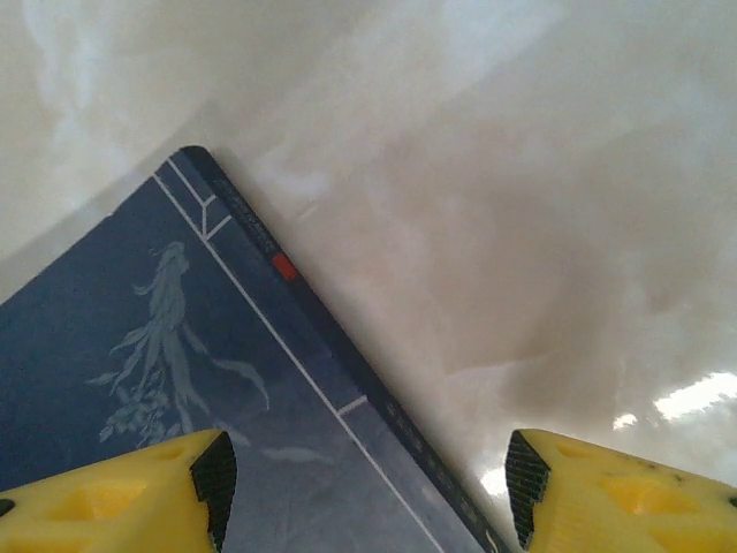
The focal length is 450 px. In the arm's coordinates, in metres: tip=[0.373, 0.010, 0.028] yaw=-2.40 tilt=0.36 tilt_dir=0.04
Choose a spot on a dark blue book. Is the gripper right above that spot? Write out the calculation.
Dark blue book: pixel (175, 323)
Spot straight below the gripper: (381, 432)
Error right in the picture: about -0.049 m
Error up in the picture: about 0.022 m
Picture right, in the arm's axes = (cos(yaw), sin(yaw)) = (cos(-2.40), sin(-2.40)) = (-0.737, -0.675)
Picture up, in the arm's axes = (-sin(yaw), cos(yaw)) = (0.675, -0.737)
Move = error right * picture right + error up * picture up = -0.049 * (-0.737, -0.675) + 0.022 * (0.675, -0.737) = (0.051, 0.017) m
New position = tip + move = (0.373, 0.010) + (0.051, 0.017) = (0.424, 0.027) m
Length of the move = sqrt(0.051^2 + 0.017^2) = 0.054 m
Lined up (within 0.02 m)? 0.054 >= 0.02, so no
